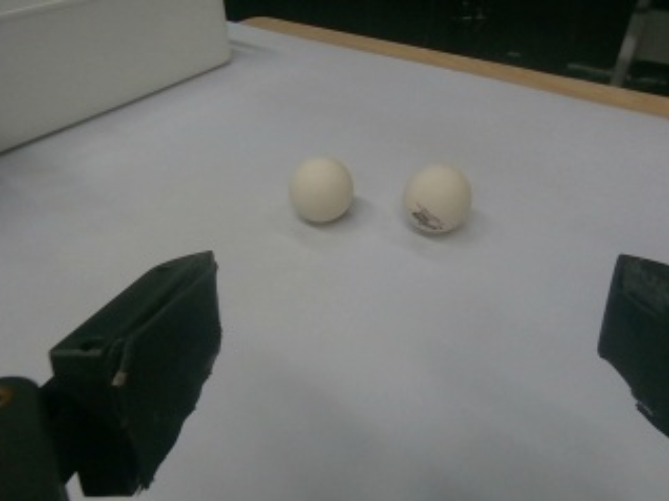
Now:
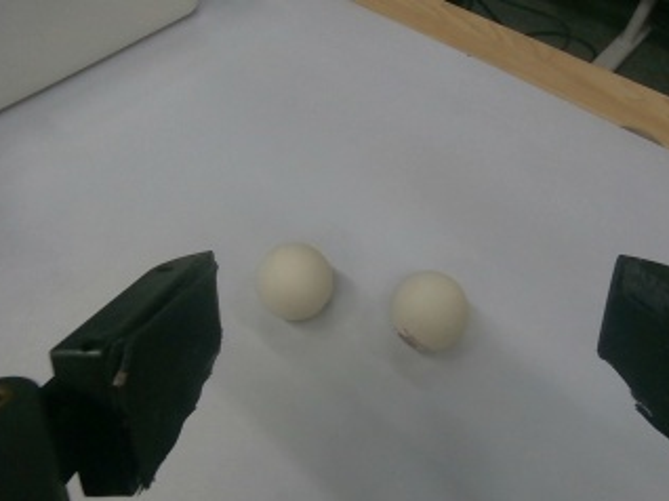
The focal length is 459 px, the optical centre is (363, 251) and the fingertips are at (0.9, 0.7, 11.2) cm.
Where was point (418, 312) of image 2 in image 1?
[428, 187]
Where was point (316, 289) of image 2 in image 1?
[340, 184]
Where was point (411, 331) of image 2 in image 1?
[424, 205]
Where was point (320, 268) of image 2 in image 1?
[344, 175]
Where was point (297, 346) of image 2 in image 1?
[325, 244]
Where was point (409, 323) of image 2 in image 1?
[421, 198]
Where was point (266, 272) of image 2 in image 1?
[298, 175]
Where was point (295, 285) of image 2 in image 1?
[323, 185]
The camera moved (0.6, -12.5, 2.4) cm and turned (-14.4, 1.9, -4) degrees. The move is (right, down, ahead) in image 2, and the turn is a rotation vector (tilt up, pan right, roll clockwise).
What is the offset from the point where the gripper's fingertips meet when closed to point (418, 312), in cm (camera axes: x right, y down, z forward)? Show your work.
In image 1: (428, 187)
Lens distortion: small
Without the rotation = (428, 187) rotated by (14.4, -1.9, 4) degrees = (425, 68)
Parallax in y = 68 - 312 = -244 px
Pixels from centre = 68 - 251 = -183 px
Depth = (focal length * move down - pixels from centre * move ahead) / parallax = (459 * (-12.5) - (-183) * 2.4) / (-244) = (-5737.5 - (-439.2)) / (-244) = -5298.3 / (-244) = 21.7 cm
Right of the camera = (x - centre x) * depth / focal length = (418 - 363) * 21.7 / 459 = 2.6 cm
Down from the camera = (y - centre y) * depth / focal length = (312 - 251) * 21.7 / 459 = 2.9 cm
Offset = (right, down, depth) - fingertips = (2.6, 2.9, 21.7) - (0.9, 0.7, 11.2) = (1.7, 2.2, 10.5) cm
Between the fingers? no
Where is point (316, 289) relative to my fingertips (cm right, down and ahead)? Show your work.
In image 1: (340, 184)
Lens distortion: small
Without the rotation = (340, 184) rotated by (14.4, -1.9, 4) degrees = (332, 57)
Parallax in y = 57 - 289 = -232 px
Pixels from centre = 57 - 251 = -194 px
Depth = (focal length * move down - pixels from centre * move ahead) / parallax = (459 * (-12.5) - (-194) * 2.4) / (-232) = (-5737.5 - (-465.6)) / (-232) = -5271.9 / (-232) = 22.7 cm
Right of the camera = (x - centre x) * depth / focal length = (316 - 363) * 22.7 / 459 = -2.3 cm
Down from the camera = (y - centre y) * depth / focal length = (289 - 251) * 22.7 / 459 = 1.9 cm
Offset = (right, down, depth) - fingertips = (-2.3, 1.9, 22.7) - (0.9, 0.7, 11.2) = (-3.2, 1.2, 11.5) cm
Between the fingers? no
